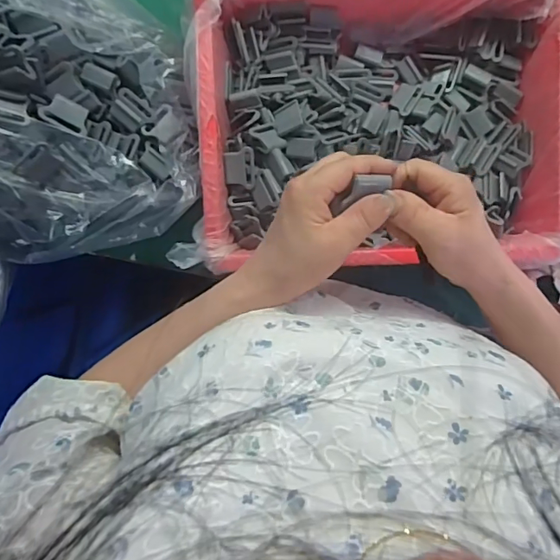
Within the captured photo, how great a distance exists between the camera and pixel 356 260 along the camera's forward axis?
44.0 cm

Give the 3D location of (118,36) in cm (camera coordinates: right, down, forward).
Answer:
(-13.6, -20.8, 42.7)

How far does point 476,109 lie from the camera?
1.588ft

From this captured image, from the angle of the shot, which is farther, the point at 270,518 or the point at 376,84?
the point at 376,84

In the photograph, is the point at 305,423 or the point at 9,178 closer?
the point at 305,423

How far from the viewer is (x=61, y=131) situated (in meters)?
0.431

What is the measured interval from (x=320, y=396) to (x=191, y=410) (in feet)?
0.223

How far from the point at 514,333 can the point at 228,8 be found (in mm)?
378

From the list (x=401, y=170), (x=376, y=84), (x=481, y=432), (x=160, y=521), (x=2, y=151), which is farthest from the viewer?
(x=376, y=84)

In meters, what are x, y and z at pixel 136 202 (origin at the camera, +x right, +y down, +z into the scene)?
(-0.123, -0.067, 0.436)

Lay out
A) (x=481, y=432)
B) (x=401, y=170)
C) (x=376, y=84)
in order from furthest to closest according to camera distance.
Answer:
(x=376, y=84)
(x=401, y=170)
(x=481, y=432)

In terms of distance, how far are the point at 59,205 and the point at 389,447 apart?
13.76 inches

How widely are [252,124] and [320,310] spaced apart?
211 mm

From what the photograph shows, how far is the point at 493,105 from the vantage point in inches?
19.03

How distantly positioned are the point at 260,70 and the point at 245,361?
32.6 centimetres

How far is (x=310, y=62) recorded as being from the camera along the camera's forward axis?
0.489m

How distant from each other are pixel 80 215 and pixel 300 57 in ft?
0.841

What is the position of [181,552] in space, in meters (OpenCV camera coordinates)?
(-0.039, 0.110, 0.206)

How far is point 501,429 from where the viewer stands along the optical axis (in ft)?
0.832

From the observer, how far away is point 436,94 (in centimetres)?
48.5

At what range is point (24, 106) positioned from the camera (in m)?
0.427

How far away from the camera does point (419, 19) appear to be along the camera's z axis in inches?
17.78

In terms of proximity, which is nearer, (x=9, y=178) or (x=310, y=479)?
(x=310, y=479)
